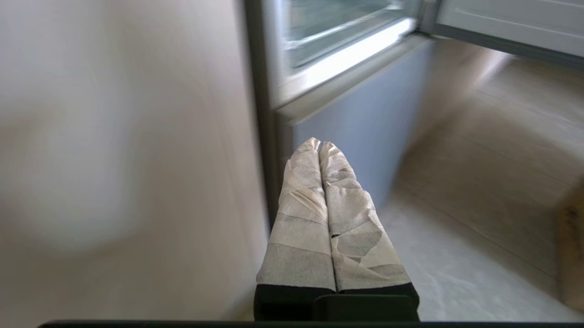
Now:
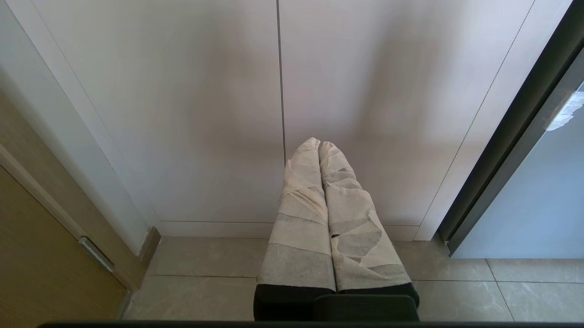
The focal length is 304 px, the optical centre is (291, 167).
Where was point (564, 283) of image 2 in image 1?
[432, 260]
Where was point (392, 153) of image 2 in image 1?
[264, 214]
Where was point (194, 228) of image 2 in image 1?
out of view
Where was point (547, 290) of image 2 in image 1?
[422, 271]
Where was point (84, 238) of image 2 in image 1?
out of view
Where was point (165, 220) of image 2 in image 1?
out of view
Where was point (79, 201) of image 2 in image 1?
out of view
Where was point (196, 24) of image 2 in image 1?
out of view
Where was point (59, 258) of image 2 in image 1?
out of view
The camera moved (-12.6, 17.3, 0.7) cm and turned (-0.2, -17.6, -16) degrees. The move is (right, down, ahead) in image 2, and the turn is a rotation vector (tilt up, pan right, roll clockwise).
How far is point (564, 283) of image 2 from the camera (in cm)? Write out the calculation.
Match in image 1: (432, 260)
Lens distortion: small
Without the rotation = (432, 260) rotated by (0.2, 17.6, 16) degrees = (526, 335)
Parallax in y = 335 - 283 = 52 px
Pixels from centre = 335 - 167 = 168 px
Depth = (focal length * move down - pixels from centre * move ahead) / parallax = (304 * 17.3 - 168 * 0.7) / 52 = (5259.2 - 117.6) / 52 = 5141.6 / 52 = 98.9 cm
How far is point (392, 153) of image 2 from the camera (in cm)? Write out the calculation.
Match in image 1: (264, 214)
Lens distortion: small
Without the rotation = (264, 214) rotated by (0.2, 17.6, 16) degrees = (345, 217)
Parallax in y = 217 - 153 = 64 px
Pixels from centre = 217 - 167 = 50 px
Depth = (focal length * move down - pixels from centre * move ahead) / parallax = (304 * 17.3 - 50 * 0.7) / 64 = (5259.2 - 35) / 64 = 5224.2 / 64 = 81.6 cm
